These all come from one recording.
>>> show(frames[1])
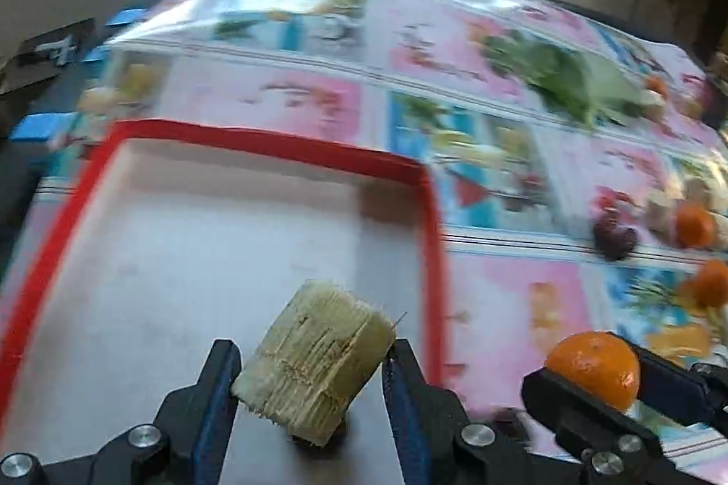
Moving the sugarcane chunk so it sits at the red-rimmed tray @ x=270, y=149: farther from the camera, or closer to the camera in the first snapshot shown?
farther
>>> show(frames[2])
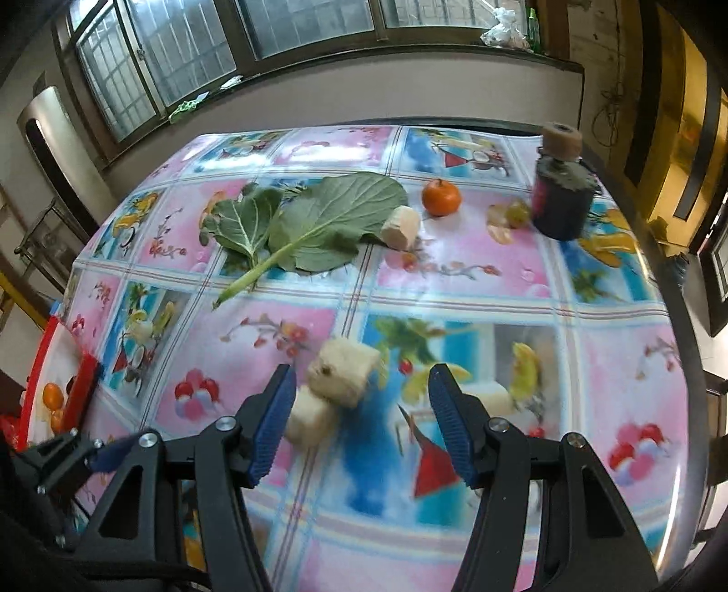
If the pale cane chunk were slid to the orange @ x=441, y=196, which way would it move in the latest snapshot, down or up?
up
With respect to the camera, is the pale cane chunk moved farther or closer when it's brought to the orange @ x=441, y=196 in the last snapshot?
farther
